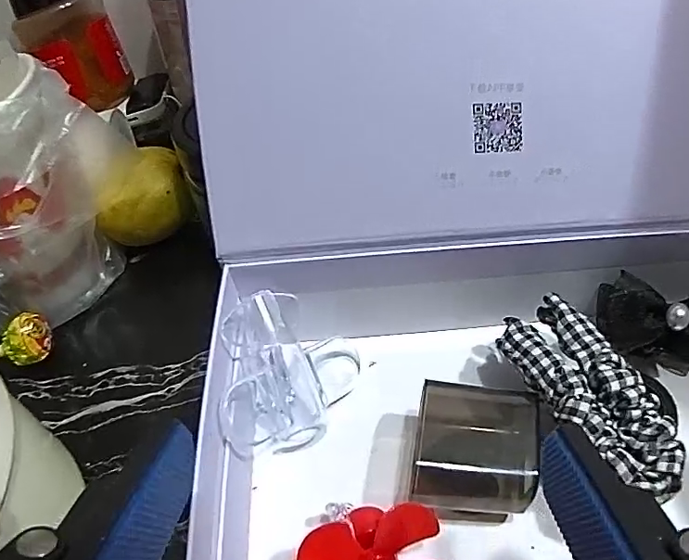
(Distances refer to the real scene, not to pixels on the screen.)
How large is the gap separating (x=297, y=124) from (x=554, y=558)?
19.1 centimetres

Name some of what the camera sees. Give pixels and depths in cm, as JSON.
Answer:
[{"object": "small case", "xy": [472, 457], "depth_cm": 18.3}, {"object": "bow", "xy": [662, 323], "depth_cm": 21.1}, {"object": "scrunchie", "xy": [597, 392], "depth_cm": 18.5}, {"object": "clip", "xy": [273, 383], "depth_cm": 22.8}, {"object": "propeller", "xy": [370, 559], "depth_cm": 17.2}]

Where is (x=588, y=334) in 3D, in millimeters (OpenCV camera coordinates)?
(92, 21, 202)

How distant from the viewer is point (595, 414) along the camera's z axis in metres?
0.17

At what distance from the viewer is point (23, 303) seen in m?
0.27

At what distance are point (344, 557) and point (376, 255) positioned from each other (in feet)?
0.37

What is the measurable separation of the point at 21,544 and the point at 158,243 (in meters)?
0.27

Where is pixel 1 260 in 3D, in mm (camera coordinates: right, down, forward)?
(-171, -10, 248)

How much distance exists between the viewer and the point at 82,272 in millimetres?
292

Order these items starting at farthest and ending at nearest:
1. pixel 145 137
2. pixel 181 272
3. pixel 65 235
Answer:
1. pixel 145 137
2. pixel 181 272
3. pixel 65 235

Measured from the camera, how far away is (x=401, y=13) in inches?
7.49

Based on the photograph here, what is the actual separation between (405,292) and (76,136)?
0.17m

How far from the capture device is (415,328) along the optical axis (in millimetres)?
256

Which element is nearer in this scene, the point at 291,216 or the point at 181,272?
the point at 291,216

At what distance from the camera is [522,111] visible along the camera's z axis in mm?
200

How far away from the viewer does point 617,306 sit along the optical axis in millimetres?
214

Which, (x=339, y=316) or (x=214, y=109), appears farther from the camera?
(x=339, y=316)

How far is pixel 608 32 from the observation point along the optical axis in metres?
0.19
